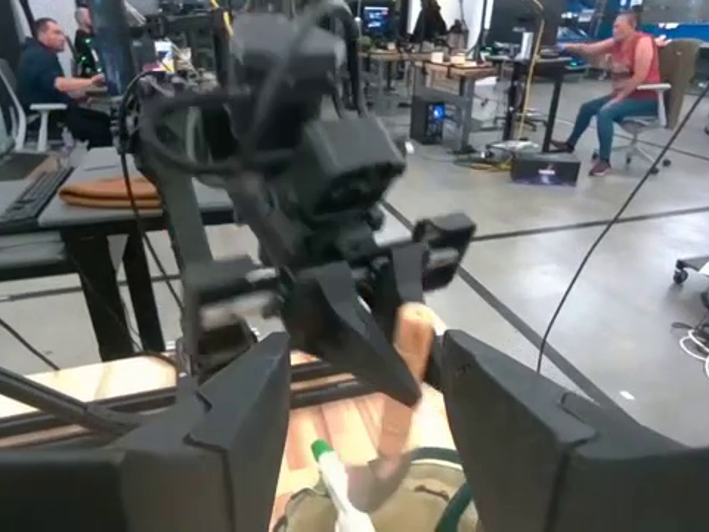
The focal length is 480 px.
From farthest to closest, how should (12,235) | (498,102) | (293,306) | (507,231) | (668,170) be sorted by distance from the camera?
(498,102) > (668,170) > (507,231) > (12,235) > (293,306)

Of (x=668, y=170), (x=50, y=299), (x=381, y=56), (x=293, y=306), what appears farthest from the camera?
(x=381, y=56)

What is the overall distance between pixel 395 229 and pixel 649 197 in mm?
2256

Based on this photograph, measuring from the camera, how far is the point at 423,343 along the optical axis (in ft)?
0.777

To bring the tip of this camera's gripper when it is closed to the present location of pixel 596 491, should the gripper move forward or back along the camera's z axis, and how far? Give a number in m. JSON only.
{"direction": "back", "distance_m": 0.051}

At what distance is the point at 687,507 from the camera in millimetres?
46

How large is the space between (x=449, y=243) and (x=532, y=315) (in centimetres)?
236.4

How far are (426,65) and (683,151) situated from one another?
2.919 meters

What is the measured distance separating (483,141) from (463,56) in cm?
95.8

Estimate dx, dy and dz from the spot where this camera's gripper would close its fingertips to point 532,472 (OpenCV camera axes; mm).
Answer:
(23, 11, -38)

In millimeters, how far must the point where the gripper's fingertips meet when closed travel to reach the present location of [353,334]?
132

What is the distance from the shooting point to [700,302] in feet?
8.578

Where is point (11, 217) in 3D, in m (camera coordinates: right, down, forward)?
(-0.794, -0.111, 1.048)

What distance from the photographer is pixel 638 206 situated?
3.923 m

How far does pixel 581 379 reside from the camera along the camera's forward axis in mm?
2069

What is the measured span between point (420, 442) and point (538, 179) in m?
4.233

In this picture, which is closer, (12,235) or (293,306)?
(293,306)

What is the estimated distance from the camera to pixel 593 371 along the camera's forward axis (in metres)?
2.121

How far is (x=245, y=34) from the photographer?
0.268 m

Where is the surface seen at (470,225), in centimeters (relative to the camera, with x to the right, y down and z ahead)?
(7.2, -2.6, 30.6)

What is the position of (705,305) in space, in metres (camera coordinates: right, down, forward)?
(1.757, 0.197, 2.496)

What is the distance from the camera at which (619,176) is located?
4600mm

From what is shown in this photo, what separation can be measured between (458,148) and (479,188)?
1.099 metres

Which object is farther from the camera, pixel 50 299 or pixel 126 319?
pixel 50 299

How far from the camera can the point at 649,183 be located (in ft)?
14.450

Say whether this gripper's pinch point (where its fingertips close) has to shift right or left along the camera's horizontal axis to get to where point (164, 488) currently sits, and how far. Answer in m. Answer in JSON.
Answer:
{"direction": "left", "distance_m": 0.019}

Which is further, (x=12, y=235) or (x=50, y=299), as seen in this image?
(x=50, y=299)
